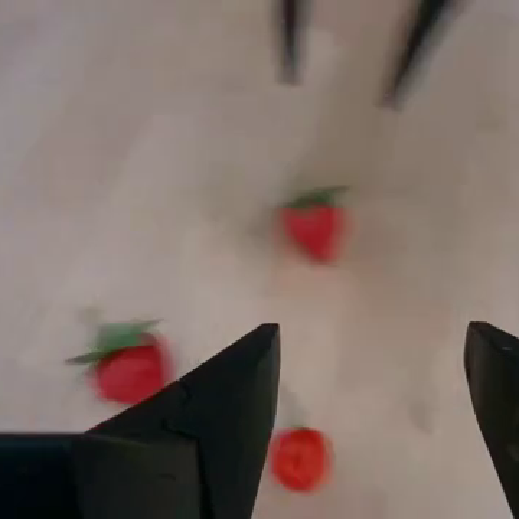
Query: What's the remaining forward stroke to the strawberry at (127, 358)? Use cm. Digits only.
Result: 6.8
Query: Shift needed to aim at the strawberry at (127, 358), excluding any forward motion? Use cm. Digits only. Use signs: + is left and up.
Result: [8.8, -4.5]
